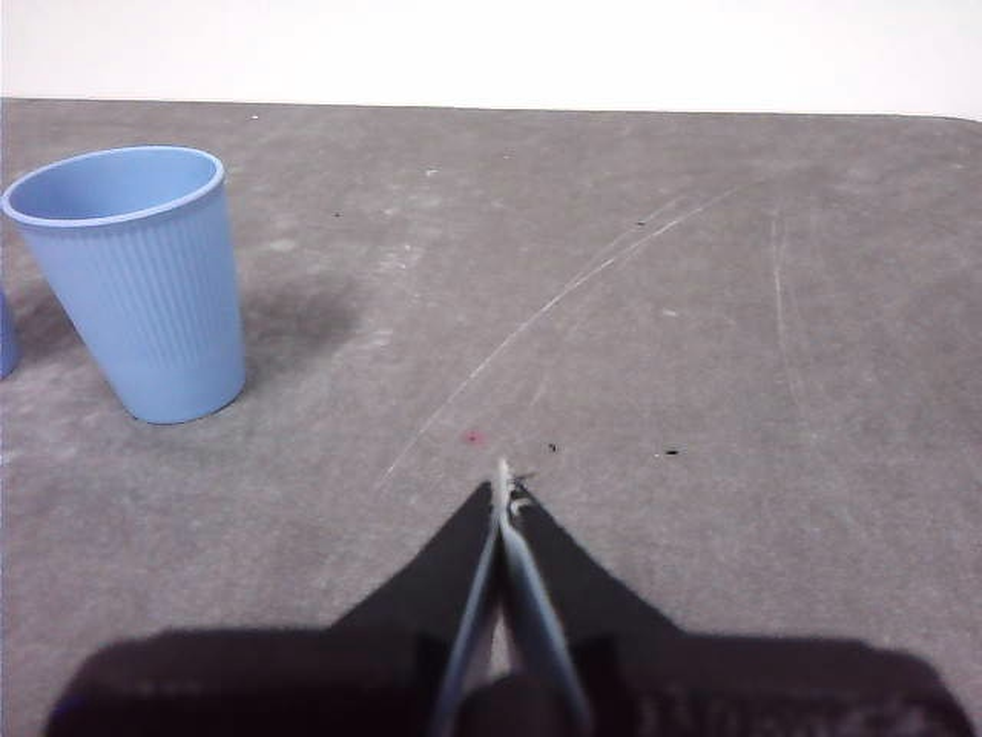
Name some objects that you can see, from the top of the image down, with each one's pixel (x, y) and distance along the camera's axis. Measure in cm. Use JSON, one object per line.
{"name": "blue plastic cup", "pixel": [134, 243], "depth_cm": 26.2}
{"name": "blue plastic cup", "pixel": [9, 352], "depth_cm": 34.9}

